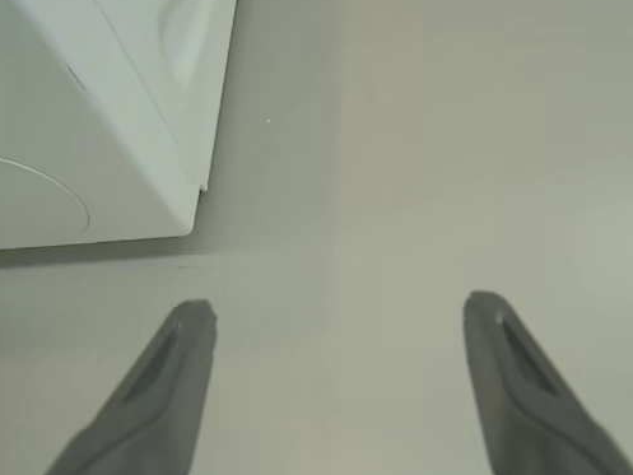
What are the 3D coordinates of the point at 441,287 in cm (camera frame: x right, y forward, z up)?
(8.0, 40.4, -3.2)

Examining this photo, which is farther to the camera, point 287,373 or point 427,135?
point 427,135

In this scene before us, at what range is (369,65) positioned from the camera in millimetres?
516

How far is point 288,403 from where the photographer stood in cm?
38.7

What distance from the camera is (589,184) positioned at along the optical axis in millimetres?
421

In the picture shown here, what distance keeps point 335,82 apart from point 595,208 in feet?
0.73

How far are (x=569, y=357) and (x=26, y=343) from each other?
1.173 feet

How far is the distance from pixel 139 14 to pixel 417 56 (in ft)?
0.78

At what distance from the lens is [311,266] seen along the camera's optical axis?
17.00 inches

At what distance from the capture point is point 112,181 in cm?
37.8

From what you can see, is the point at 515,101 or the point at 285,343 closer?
the point at 285,343

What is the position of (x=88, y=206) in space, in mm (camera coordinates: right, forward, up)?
(-142, 404, 19)

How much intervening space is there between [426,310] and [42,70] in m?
0.25

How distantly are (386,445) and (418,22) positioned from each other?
346 millimetres

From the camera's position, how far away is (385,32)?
0.53 m

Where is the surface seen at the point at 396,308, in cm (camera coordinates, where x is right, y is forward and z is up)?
(5.1, 40.3, -4.6)

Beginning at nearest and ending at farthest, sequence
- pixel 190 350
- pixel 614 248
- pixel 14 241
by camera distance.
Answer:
pixel 190 350 → pixel 614 248 → pixel 14 241

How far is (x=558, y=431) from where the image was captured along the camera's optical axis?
0.08m

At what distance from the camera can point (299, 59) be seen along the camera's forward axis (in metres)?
0.54

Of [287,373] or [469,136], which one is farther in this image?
[469,136]

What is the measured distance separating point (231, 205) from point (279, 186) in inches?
1.50

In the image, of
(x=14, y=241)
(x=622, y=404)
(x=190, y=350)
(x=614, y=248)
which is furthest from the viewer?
(x=14, y=241)

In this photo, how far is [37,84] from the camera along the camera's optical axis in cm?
30.6
